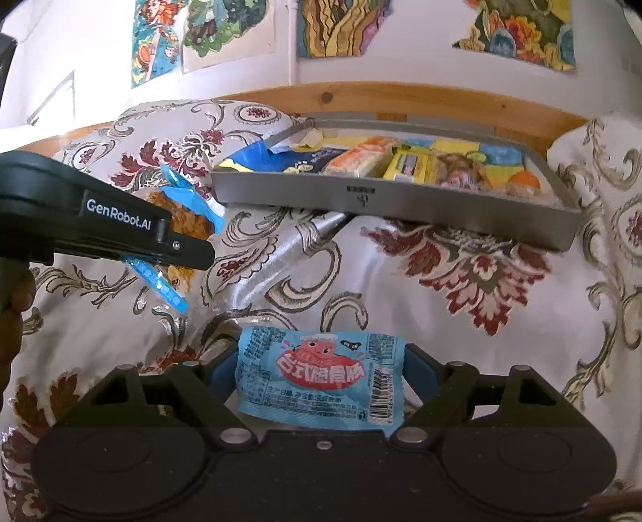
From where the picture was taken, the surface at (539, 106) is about 31 cm away.
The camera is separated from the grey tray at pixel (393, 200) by 23 cm.
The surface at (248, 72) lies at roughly 50 cm from the camera.
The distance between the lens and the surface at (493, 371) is 14 cm.
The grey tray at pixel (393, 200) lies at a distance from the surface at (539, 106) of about 34 cm.
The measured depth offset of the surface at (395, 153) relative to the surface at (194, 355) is 12 cm.
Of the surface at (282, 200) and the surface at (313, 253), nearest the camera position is the surface at (313, 253).
